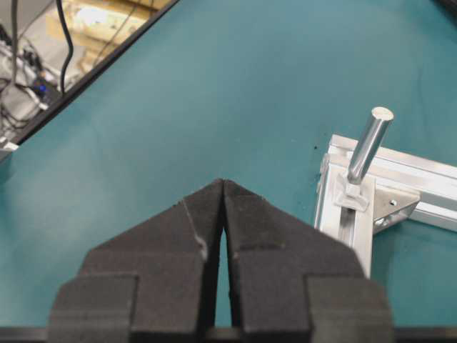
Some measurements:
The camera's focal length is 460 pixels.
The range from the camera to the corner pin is 0.257 m.
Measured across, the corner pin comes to 0.011 m.
